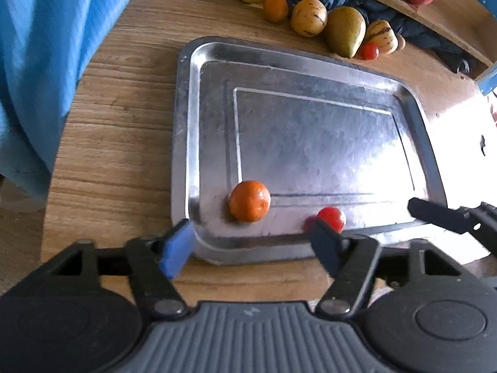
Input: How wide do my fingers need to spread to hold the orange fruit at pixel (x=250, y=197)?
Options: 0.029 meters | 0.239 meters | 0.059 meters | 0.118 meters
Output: 0.029 meters
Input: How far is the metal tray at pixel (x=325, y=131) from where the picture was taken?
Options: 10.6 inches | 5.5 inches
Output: 10.6 inches
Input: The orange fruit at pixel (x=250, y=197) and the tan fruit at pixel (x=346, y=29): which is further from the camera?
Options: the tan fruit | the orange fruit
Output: the tan fruit
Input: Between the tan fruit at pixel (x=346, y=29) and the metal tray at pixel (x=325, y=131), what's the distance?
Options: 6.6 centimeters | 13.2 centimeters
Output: 13.2 centimeters
